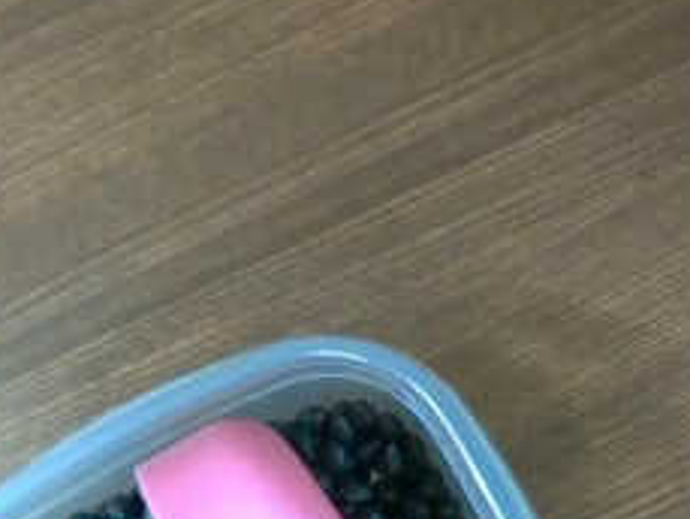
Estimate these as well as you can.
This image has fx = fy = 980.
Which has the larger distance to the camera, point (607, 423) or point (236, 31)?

point (236, 31)

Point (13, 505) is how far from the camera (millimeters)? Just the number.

246

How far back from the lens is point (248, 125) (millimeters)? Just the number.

345

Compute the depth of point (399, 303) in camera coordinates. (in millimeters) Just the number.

320

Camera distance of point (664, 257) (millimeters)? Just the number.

313

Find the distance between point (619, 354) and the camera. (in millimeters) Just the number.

306

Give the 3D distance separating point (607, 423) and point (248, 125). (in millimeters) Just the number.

156

